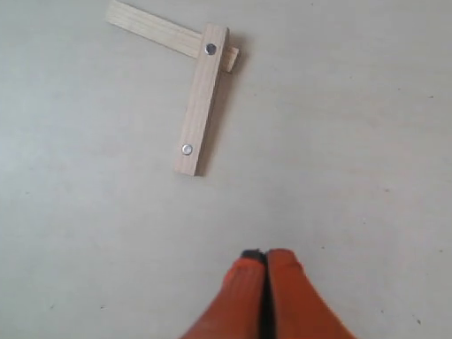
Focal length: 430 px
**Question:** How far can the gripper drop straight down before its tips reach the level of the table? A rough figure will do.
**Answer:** The drop is 19cm.

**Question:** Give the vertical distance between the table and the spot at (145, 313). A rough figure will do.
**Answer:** It's 0cm up.

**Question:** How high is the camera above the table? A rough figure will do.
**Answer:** It's 31cm up.

